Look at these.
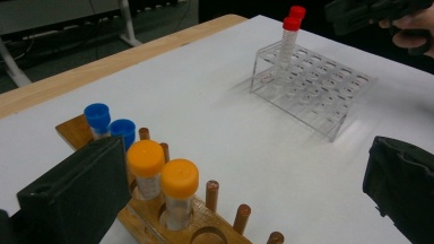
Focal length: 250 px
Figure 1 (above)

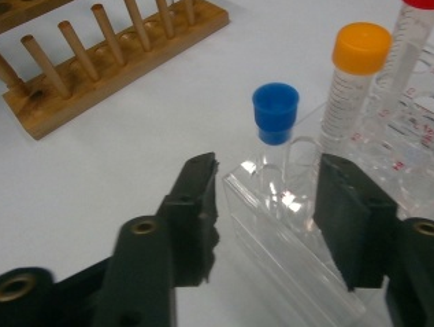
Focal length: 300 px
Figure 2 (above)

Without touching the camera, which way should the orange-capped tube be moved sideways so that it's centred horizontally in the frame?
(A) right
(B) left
(B) left
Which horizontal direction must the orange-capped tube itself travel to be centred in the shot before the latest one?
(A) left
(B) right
(B) right
